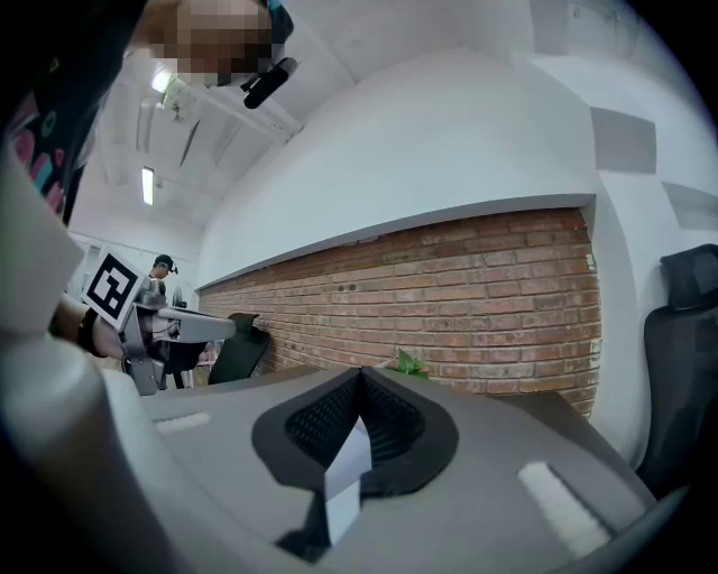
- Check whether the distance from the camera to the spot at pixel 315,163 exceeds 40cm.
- Yes.
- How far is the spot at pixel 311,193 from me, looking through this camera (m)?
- 0.925m.
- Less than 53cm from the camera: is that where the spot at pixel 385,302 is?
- No.
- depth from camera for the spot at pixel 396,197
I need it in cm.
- 62.0cm.
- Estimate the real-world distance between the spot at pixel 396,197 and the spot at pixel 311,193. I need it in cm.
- 57.5cm.
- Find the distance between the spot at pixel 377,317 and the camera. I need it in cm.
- 74.0cm.
